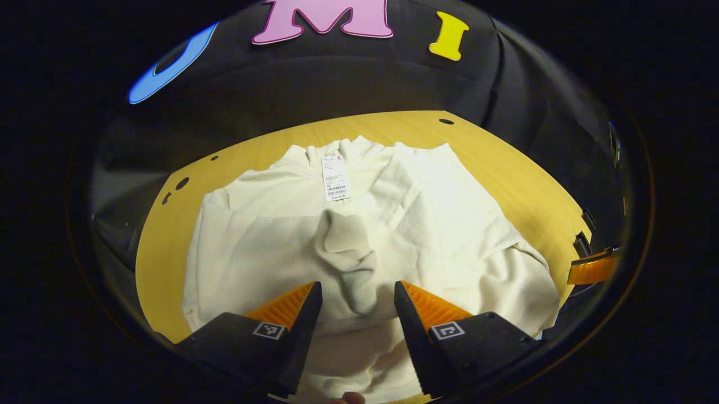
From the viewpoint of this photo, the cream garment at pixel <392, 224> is 187 mm away.
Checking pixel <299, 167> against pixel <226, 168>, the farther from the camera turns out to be pixel <226, 168>.
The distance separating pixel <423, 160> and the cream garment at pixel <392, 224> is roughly 150 mm.
